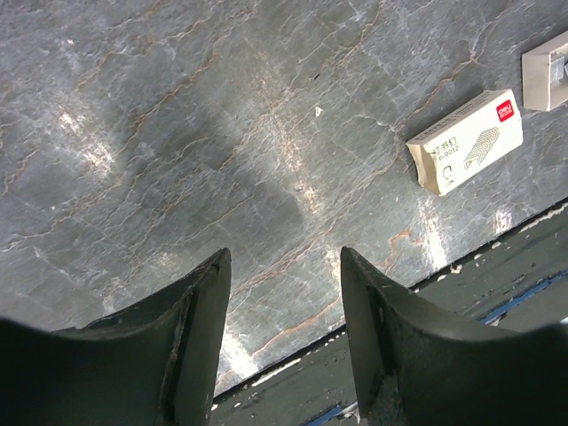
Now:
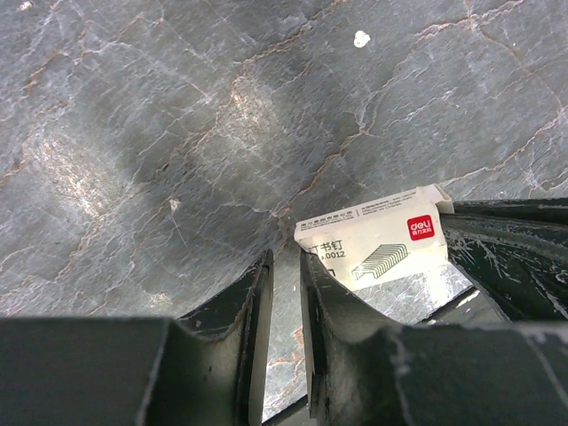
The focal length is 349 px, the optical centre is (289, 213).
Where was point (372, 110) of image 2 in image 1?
[483, 40]
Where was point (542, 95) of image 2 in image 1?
out of view
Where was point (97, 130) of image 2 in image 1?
[270, 36]
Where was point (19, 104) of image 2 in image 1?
[217, 7]
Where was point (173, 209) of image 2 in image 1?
[317, 116]
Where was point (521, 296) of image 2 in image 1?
moved
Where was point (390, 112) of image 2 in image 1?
[497, 43]
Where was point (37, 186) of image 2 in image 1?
[219, 84]
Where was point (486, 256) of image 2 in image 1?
moved
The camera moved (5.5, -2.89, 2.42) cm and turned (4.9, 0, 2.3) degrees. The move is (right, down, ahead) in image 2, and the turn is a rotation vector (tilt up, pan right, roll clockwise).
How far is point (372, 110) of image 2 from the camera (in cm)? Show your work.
Match in image 1: (483, 40)
Lens distortion: small
Without the rotation = (483, 40) rotated by (-4.9, 0, -2.3) degrees = (469, 69)
Disparity in x = 469 - 372 = 97 px
Pixels from centre = 469 - 289 = 180 px
Depth = (focal length · move right - pixels from centre · move ahead) / disparity = (349 · 5.5 - 180 · 2.42) / 97 = (1919.5 - 435.6) / 97 = 1483.9 / 97 = 15.3 cm
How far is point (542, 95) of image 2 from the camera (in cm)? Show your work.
Match in image 1: out of view, so can't triangulate
Depth by eye ≈ 17.9 cm
